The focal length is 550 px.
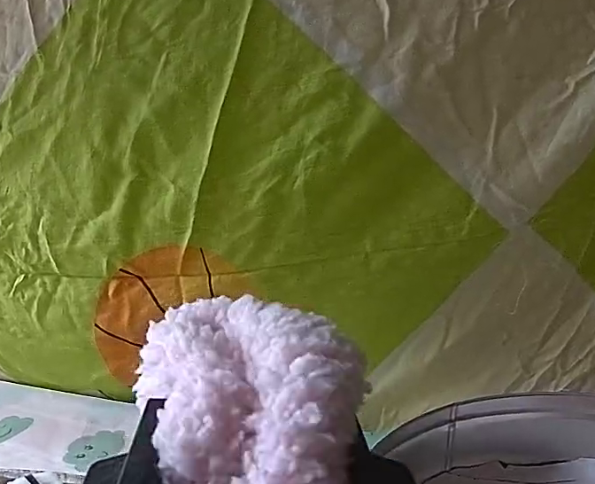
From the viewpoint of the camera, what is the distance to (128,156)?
388mm

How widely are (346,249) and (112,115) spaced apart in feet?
0.654

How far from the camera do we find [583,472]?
32.6 centimetres

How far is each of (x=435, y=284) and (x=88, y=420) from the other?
1.025ft

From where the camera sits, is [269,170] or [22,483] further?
[269,170]

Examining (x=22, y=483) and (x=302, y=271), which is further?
(x=302, y=271)

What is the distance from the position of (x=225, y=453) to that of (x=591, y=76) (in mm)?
356

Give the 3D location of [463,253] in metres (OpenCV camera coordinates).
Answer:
(0.118, 0.007, 0.374)

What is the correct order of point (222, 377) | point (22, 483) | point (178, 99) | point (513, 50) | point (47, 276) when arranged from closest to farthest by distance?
point (222, 377), point (22, 483), point (513, 50), point (178, 99), point (47, 276)

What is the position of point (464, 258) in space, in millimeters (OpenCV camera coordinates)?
(119, 11, 375)

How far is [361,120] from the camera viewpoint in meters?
0.356

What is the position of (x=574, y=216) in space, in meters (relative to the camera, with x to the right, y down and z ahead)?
(0.202, -0.021, 0.361)

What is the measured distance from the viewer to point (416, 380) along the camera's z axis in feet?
1.355

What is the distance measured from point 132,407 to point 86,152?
225 millimetres

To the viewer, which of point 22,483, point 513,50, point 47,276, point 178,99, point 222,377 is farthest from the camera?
point 47,276

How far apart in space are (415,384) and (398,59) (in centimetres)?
24.3

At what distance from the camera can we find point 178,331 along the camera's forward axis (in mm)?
128

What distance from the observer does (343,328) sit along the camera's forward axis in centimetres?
40.2

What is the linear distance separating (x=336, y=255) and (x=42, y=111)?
0.258 m

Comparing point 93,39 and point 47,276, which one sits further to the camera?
point 47,276

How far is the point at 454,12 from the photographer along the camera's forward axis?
33.6 cm

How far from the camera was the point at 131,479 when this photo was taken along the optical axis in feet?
0.285

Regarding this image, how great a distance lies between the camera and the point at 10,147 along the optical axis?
406 millimetres
